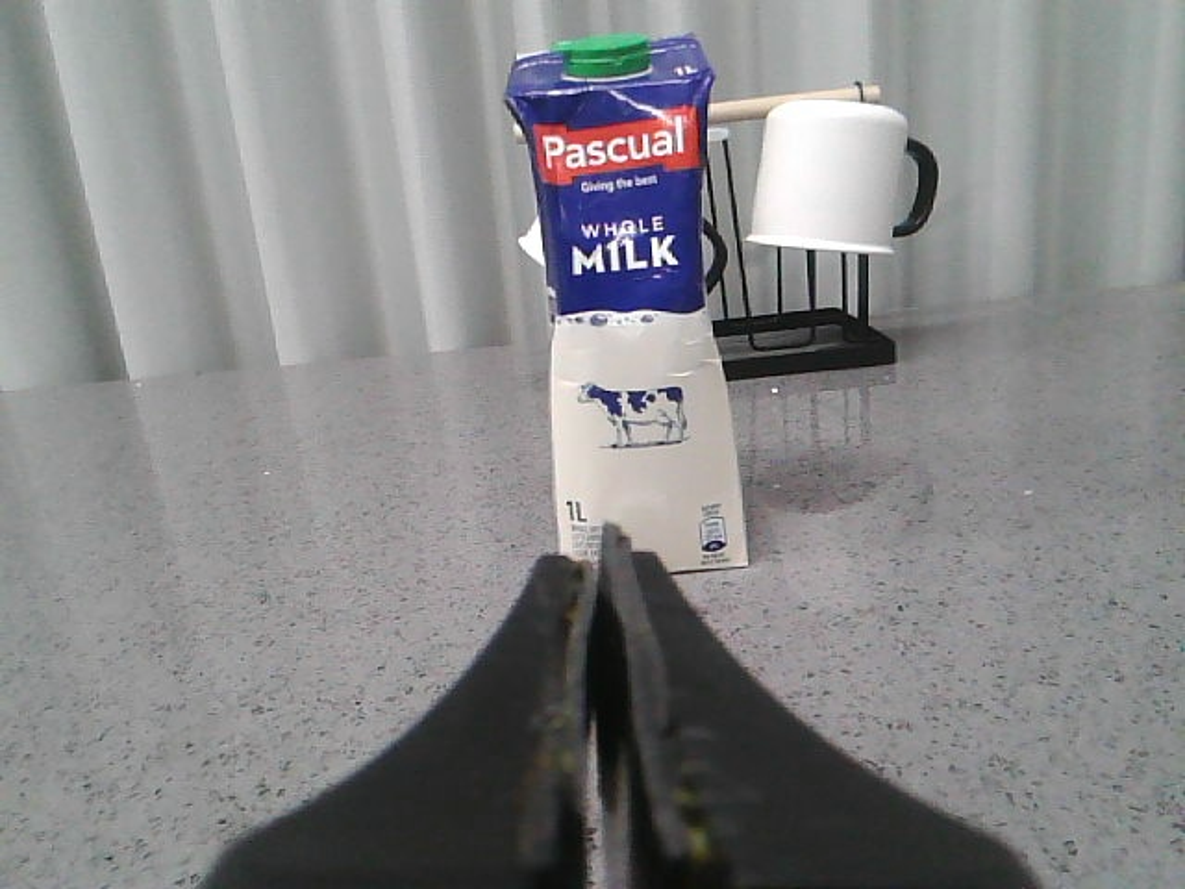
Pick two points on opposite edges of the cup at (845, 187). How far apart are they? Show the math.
True size ≈ 8.8 cm
Endpoints: (837, 251), (856, 102)
Apparent size = √((856 - 837)² + (251 - 102)²) = 150 px
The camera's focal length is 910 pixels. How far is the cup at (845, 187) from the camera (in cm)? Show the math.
Depth = focal length · true size / apparent size = 910 · 8.8 / 150 = 53.4 cm
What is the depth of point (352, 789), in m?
0.064
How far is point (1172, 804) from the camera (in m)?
0.224
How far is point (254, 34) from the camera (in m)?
0.710
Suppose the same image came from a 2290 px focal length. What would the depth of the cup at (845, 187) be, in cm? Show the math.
Depth = focal length · true size / apparent size = 2290 · 8.8 / 150 = 134.3 cm
